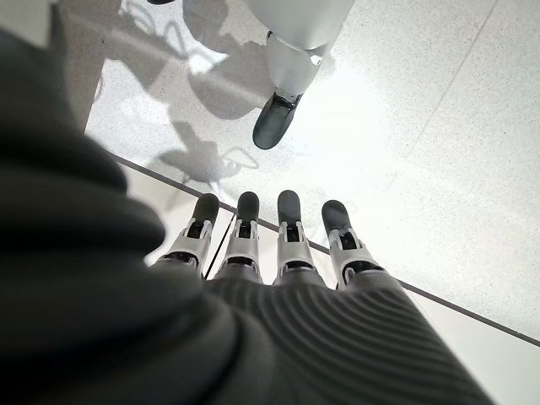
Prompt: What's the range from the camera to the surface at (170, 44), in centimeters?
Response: 54.0 centimeters

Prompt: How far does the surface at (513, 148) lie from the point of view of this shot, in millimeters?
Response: 548 millimeters

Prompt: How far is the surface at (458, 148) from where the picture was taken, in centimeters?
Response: 55.7 centimeters

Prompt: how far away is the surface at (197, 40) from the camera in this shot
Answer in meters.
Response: 0.534 meters

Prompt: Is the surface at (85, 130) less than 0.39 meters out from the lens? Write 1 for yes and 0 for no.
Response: 0

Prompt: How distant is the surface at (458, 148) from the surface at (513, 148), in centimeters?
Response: 12.2 centimeters

